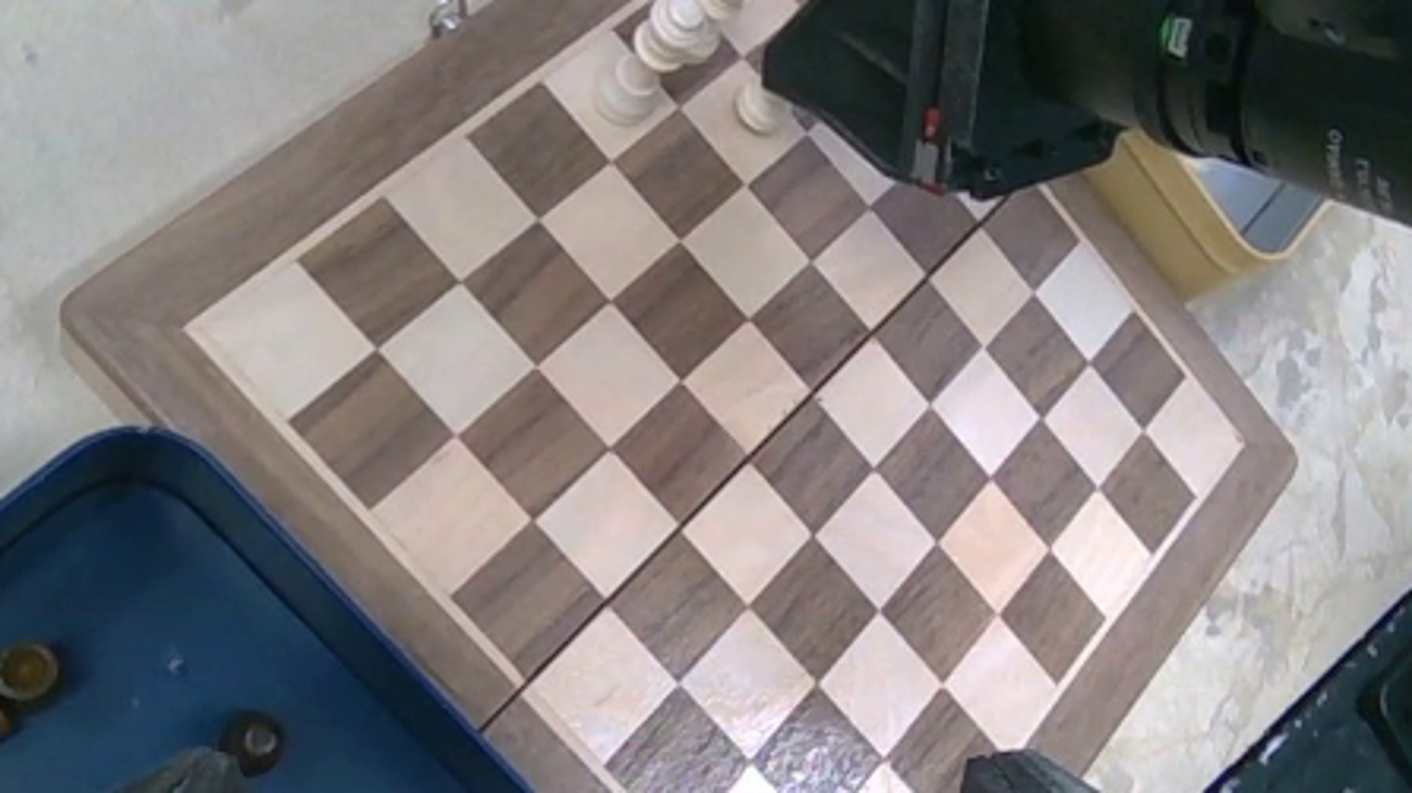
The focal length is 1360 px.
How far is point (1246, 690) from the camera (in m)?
0.485
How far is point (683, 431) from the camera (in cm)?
38.0
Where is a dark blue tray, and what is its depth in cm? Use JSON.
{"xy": [124, 563], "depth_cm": 33.1}
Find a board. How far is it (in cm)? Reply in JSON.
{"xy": [756, 443], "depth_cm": 38.9}
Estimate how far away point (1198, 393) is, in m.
0.468
